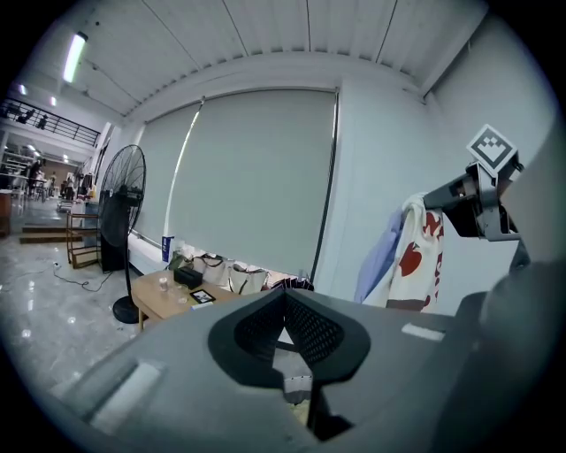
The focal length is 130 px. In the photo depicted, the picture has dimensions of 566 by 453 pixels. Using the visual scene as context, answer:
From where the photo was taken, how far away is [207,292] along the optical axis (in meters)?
0.832

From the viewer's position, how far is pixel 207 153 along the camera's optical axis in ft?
4.121

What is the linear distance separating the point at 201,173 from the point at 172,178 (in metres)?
0.532

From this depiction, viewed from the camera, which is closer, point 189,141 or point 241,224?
point 241,224

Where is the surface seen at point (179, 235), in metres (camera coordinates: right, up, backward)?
(-1.161, -0.136, -1.303)

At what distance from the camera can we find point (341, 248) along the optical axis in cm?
85.3

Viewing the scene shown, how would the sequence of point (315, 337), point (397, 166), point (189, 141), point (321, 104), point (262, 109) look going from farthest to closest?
point (189, 141) > point (262, 109) > point (321, 104) > point (397, 166) > point (315, 337)

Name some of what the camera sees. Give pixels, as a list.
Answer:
- hanging garment (417, 258)

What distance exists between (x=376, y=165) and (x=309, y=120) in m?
0.737

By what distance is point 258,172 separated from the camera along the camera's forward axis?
1.132 meters

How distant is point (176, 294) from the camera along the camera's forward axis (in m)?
0.695

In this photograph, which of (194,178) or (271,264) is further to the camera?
(194,178)

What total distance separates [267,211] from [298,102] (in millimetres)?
1173

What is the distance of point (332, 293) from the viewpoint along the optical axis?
0.848 meters

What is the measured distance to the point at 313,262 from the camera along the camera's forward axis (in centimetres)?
101.7

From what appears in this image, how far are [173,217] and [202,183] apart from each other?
57.4 cm

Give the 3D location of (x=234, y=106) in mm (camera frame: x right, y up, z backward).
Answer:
(-554, 1378, -1219)

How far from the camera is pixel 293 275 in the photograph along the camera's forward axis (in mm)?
1050
